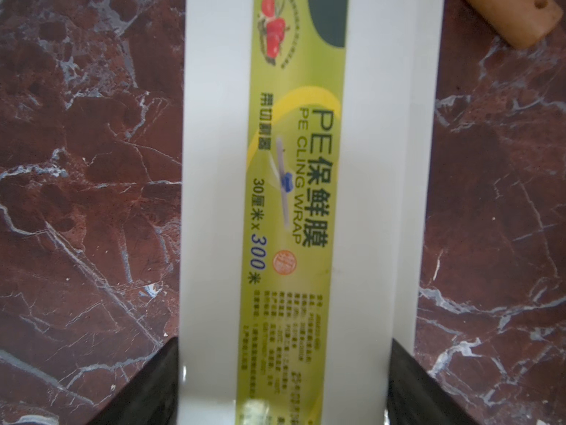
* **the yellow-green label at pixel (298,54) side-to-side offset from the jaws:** right by 0.5 cm
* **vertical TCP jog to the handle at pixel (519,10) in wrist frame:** up by 11.9 cm
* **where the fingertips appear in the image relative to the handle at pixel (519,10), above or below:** below
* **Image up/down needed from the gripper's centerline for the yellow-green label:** up
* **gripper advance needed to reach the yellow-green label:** 2.3 cm
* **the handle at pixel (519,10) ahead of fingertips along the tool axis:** 10.7 cm
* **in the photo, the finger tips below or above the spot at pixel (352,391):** above
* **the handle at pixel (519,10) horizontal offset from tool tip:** right by 13.3 cm
